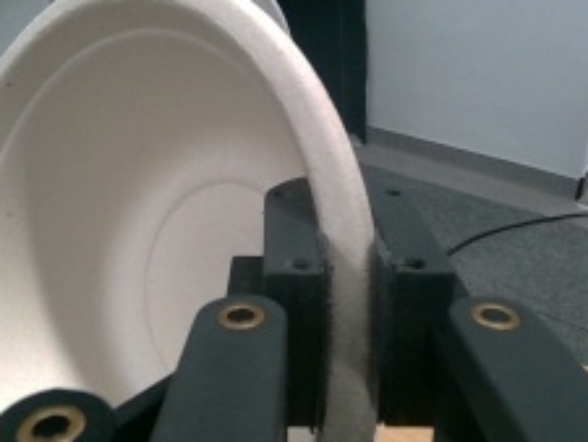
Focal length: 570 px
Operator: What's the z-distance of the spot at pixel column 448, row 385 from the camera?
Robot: Somewhere near 7.6 cm.
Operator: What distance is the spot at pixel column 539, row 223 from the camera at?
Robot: I'd say 162.9 cm.
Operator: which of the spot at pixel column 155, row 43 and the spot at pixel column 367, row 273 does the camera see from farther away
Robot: The spot at pixel column 155, row 43 is the farther one.
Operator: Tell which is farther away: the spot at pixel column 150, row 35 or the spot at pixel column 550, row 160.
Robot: Probably the spot at pixel column 550, row 160.
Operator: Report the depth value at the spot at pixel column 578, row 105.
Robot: About 157.6 cm from the camera.
